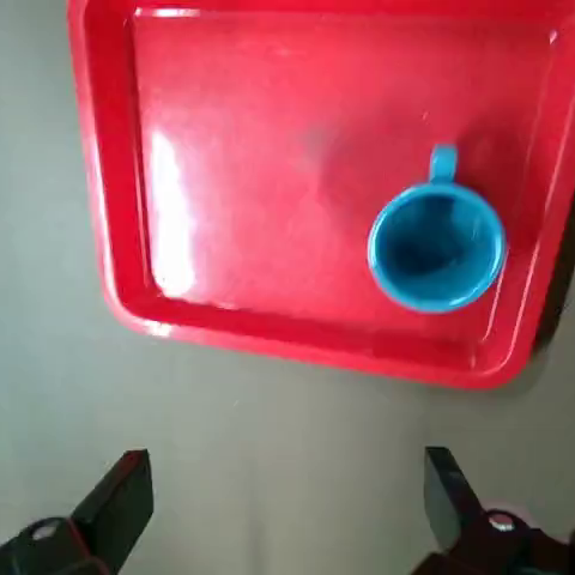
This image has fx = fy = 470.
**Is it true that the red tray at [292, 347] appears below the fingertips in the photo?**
no

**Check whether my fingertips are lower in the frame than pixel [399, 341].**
yes

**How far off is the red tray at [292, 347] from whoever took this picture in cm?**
36.3 centimeters

